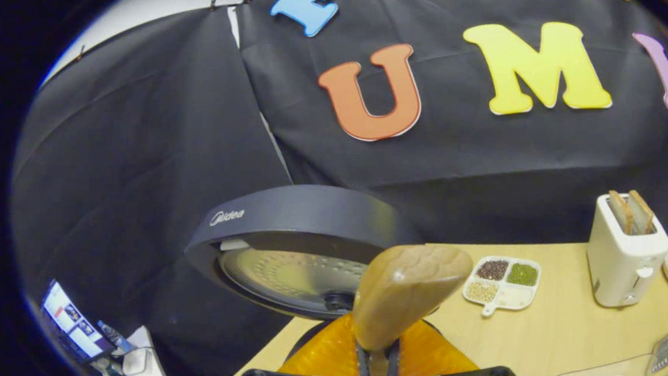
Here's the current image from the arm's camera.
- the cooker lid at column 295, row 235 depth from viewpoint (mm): 120
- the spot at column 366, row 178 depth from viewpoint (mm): 760
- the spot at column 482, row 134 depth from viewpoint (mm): 544
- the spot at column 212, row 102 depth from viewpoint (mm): 765
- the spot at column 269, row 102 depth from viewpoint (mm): 756
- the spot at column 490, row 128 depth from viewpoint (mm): 527
